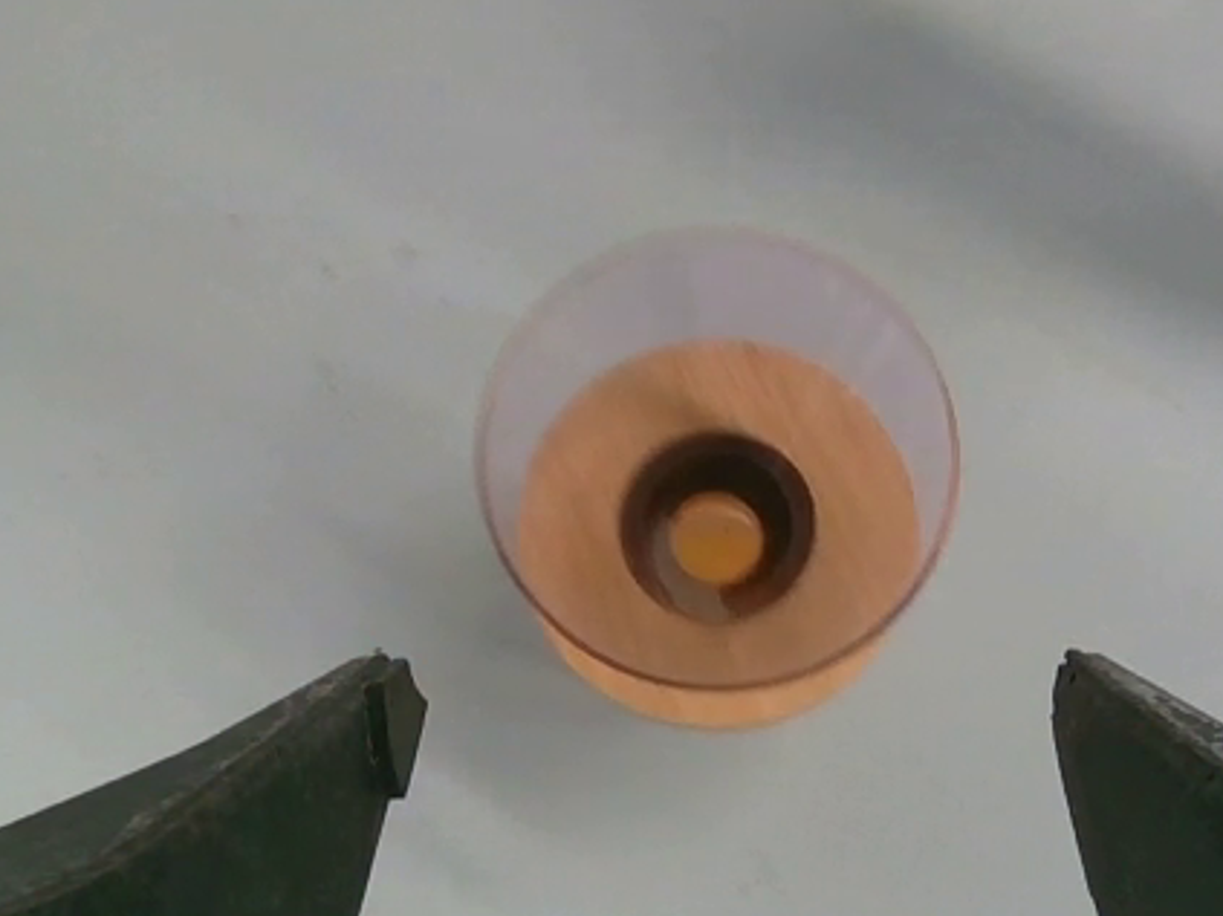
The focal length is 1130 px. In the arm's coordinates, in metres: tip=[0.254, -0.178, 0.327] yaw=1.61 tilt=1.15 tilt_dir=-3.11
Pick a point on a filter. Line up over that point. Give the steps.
Filter: pixel (718, 449)
Where the gripper would land: (727, 797)
Offset right in the image: about -0.002 m
Offset up in the image: about 0.098 m
Image right, in the arm's axes = (cos(yaw), sin(yaw)) = (cos(1.61), sin(1.61)) = (-0.039, 0.999)
Image up, in the arm's axes = (-sin(yaw), cos(yaw)) = (-0.999, -0.039)
Move = offset right * image right + offset up * image up = -0.002 * (-0.039, 0.999) + 0.098 * (-0.999, -0.039) = (-0.098, -0.006) m
Goal = tip + move = (0.254, -0.178) + (-0.098, -0.006) = (0.156, -0.184) m
Length of the move = sqrt((-0.098)^2 + (-0.006)^2) = 0.098 m
Lined up already (within 0.02 m)? 0.098 >= 0.02, so no
